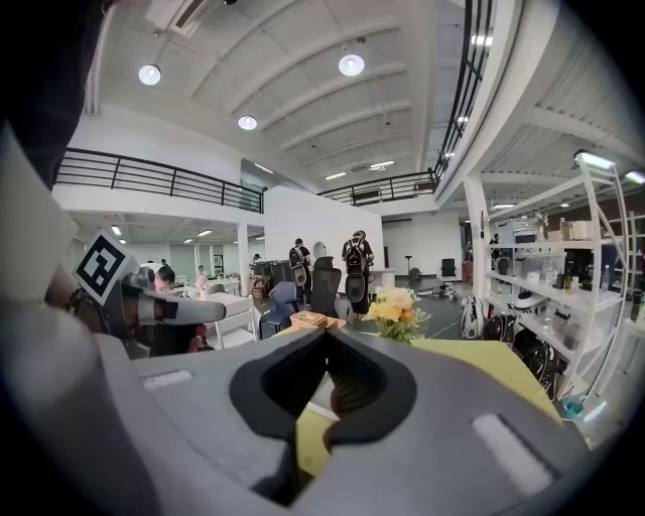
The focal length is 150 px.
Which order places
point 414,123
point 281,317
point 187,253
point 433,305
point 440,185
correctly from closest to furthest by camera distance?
point 281,317
point 433,305
point 440,185
point 414,123
point 187,253

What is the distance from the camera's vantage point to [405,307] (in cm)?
33.8

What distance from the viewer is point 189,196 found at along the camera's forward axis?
306.7 centimetres

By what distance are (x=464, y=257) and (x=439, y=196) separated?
266.3 centimetres

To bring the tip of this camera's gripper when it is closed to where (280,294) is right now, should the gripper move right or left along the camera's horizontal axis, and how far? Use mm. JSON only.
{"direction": "left", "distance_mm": 630}

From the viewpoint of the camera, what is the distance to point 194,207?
3.093 m

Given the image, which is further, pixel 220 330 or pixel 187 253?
pixel 187 253

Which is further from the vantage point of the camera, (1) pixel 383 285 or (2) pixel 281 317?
(1) pixel 383 285

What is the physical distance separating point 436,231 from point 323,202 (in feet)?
13.470

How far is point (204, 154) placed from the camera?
327.7 centimetres

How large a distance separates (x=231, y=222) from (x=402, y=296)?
4.896m

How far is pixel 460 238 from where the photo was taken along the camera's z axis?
4.356 meters

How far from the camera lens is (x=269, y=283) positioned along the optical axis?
4011 mm

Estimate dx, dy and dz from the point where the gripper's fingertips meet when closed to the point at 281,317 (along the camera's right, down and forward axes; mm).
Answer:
(-565, 753, 1722)

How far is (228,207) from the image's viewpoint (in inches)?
154.68

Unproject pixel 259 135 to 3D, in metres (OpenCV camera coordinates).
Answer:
(-2.592, -4.640, 4.747)

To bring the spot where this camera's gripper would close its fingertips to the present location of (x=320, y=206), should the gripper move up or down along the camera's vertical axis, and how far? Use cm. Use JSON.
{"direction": "up", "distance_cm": 139.6}

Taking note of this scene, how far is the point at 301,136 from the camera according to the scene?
16.728ft

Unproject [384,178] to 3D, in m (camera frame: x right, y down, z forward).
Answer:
(2.034, -2.672, 4.835)

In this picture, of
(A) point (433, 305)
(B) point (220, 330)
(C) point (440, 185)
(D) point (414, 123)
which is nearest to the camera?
(B) point (220, 330)

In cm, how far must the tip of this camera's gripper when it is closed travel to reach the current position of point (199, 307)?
15.7

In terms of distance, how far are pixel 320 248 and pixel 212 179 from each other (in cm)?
375.4

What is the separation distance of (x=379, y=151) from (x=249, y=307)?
7.568 metres

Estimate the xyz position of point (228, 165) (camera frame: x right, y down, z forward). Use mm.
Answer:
(-3134, -2856, 3976)

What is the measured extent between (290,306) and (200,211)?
362.1 centimetres

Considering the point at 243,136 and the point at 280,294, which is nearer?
the point at 280,294

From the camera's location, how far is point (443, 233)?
4595 millimetres
